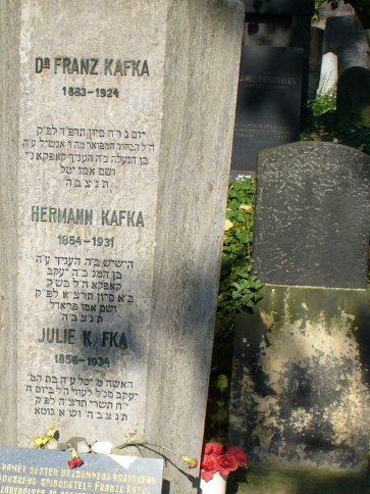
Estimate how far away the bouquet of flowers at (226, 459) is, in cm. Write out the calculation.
Edge pixels: (201, 462), (247, 461)
Physical span ≈ 20.9 cm
Apparent span = √((247 - 201)² + (462 - 461)²) = 46 px
Focal length ≈ 930 px
Distance from the camera = focal length · physical span / apparent span = 930 · 20.9 / 46 = 422.5 cm
